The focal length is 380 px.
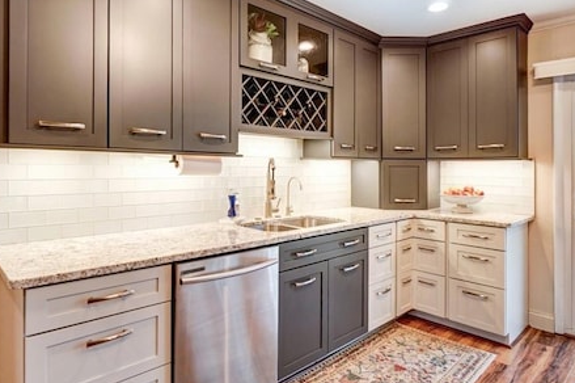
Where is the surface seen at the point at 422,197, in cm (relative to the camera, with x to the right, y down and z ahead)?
(121, 5, 346)

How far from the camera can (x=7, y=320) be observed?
158cm

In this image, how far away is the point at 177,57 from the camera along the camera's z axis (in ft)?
6.38

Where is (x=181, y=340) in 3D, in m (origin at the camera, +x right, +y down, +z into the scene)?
(-0.47, 0.65, 1.70)

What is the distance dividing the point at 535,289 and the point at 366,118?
1.95 meters

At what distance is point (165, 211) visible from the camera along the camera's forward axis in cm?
232

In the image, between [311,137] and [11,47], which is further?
[311,137]

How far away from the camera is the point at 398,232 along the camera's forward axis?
310 centimetres

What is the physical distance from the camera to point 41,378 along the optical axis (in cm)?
134

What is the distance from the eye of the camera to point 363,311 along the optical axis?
2780 millimetres

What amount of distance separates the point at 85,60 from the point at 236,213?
1.34 metres

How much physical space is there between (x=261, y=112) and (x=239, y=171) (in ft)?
1.57

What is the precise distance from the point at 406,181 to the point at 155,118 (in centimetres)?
238

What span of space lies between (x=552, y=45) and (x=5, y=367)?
406cm

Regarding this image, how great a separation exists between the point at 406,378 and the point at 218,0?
251cm

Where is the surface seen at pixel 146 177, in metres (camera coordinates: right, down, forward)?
(-0.85, -0.08, 2.23)

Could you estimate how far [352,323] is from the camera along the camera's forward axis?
8.84 ft

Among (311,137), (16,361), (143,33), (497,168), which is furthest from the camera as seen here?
(497,168)

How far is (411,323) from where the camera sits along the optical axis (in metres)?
3.24

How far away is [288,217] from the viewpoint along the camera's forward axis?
2.95 m

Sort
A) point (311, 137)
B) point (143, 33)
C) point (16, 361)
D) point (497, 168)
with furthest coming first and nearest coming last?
point (497, 168) > point (311, 137) > point (143, 33) > point (16, 361)

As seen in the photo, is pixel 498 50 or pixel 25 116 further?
pixel 498 50
